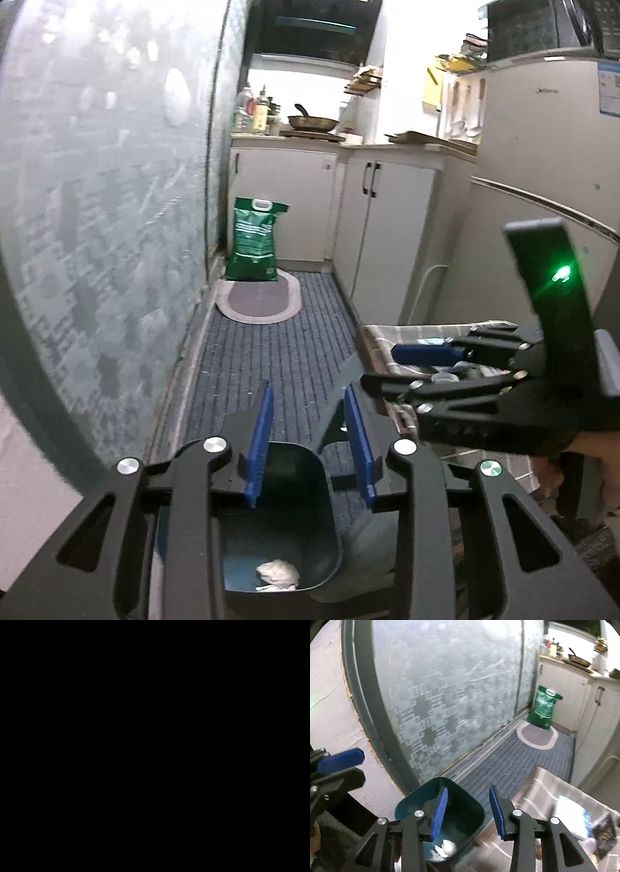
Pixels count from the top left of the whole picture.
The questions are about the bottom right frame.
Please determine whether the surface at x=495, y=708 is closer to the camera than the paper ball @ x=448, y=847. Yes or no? No.
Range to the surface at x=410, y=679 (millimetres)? 303 millimetres.
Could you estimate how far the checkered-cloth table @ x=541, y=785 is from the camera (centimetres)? That's 16.7 centimetres.
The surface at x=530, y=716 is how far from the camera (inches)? It's about 46.6 inches away.
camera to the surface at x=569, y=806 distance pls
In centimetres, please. That's 12.3 centimetres.
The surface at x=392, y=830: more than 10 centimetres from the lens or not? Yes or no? No.
